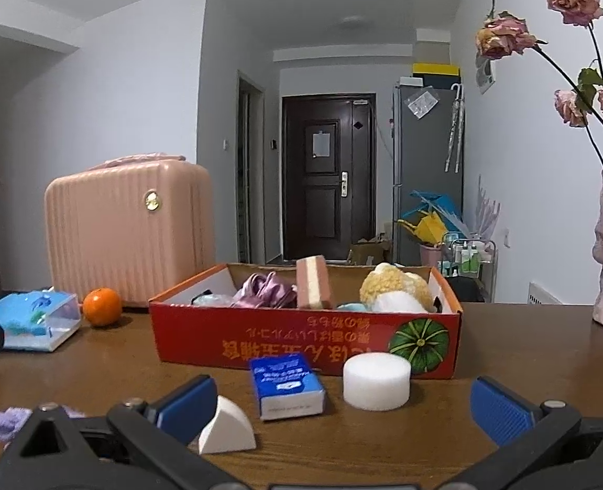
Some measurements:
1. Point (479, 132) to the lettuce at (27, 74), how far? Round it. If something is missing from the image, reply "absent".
absent
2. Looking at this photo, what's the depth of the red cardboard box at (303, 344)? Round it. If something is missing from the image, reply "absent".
Somewhere near 37cm.
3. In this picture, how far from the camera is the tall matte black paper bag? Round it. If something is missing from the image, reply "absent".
absent
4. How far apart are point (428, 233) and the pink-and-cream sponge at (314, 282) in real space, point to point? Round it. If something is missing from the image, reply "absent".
The distance is about 239cm.
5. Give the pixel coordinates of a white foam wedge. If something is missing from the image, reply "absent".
(227, 428)
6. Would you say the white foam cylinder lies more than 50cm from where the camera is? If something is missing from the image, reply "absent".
nope
